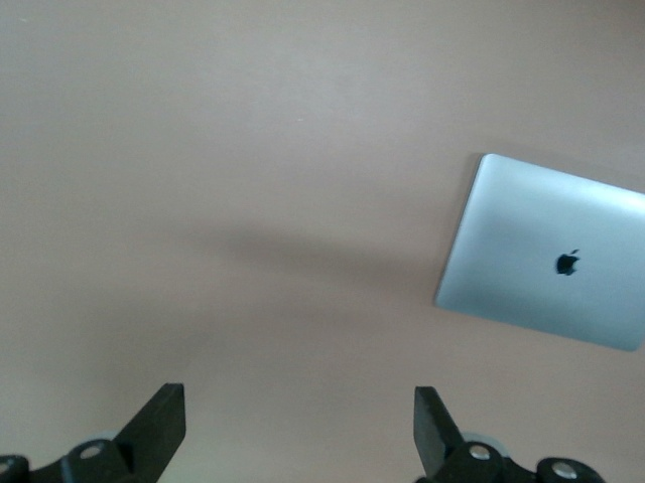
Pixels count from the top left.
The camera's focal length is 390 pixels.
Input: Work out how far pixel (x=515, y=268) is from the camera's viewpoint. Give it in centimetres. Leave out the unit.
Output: 51.1
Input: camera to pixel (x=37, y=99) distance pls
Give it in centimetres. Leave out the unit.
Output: 45.8
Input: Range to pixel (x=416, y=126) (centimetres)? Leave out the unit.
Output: 47.4
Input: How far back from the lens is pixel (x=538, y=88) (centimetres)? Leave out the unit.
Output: 46.7
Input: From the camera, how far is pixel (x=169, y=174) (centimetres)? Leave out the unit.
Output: 48.0
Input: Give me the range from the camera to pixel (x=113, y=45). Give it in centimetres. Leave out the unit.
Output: 44.7
